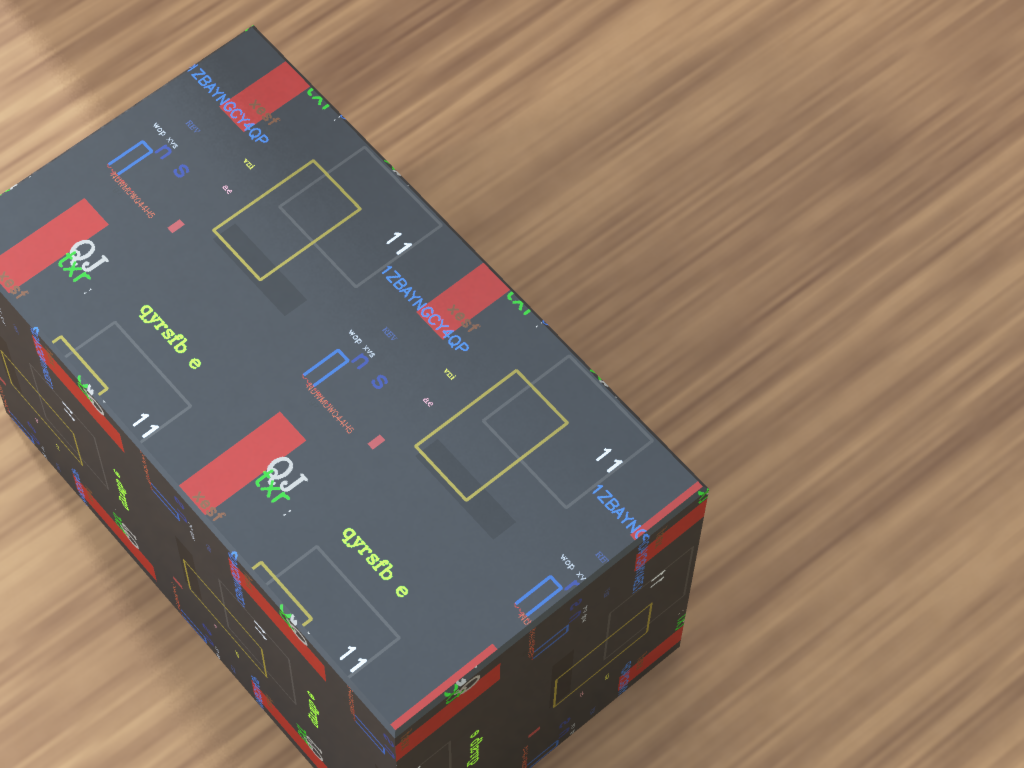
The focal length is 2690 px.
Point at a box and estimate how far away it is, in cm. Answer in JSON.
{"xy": [336, 429], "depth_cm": 45.2}
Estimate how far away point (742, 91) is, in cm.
57.1
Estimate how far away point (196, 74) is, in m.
0.48
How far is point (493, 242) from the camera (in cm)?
55.2
